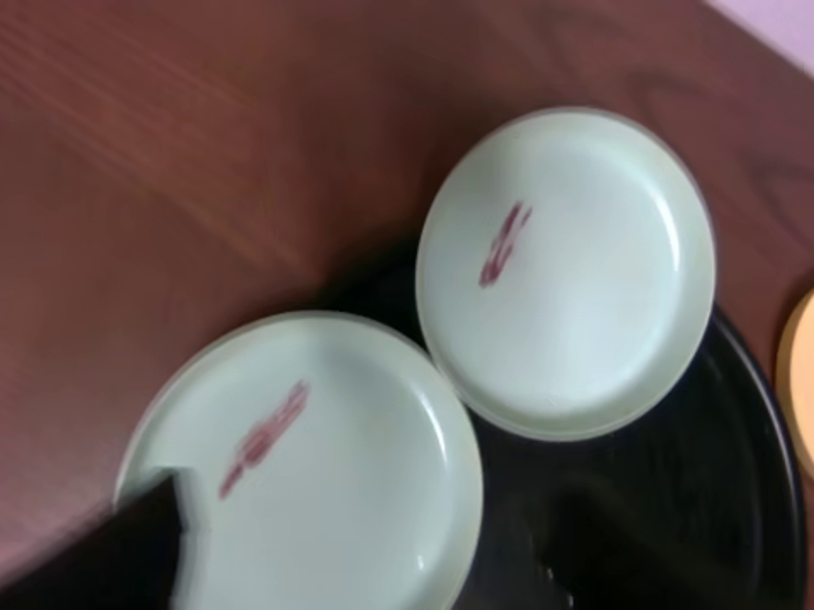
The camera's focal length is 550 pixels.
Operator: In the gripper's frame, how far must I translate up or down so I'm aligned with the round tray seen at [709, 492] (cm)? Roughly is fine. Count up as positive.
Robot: -19
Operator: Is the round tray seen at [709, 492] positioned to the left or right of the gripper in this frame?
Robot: right
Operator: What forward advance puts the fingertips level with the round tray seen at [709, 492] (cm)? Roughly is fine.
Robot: 19
